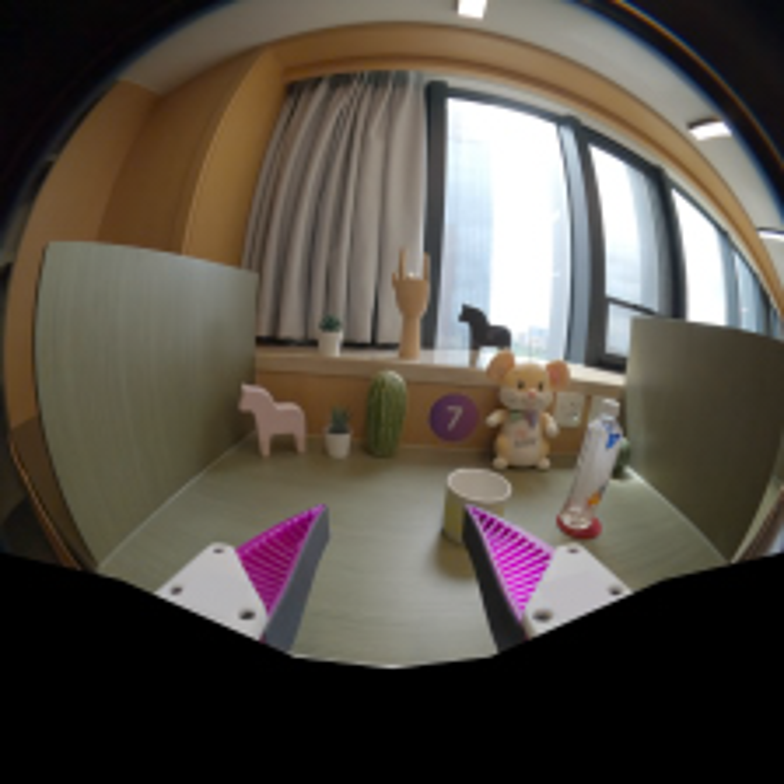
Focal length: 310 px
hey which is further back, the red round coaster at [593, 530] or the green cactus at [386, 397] green cactus
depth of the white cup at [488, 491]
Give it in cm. 43.7
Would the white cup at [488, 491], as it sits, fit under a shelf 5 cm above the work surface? nope
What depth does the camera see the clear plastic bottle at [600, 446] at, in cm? 37.2
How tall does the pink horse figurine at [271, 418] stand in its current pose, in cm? 14.7
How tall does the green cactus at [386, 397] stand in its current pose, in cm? 17.3
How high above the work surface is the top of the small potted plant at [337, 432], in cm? 9.6
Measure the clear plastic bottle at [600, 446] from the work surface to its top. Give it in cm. 19.6
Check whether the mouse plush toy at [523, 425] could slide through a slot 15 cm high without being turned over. nope
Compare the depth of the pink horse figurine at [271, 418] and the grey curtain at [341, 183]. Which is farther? grey curtain
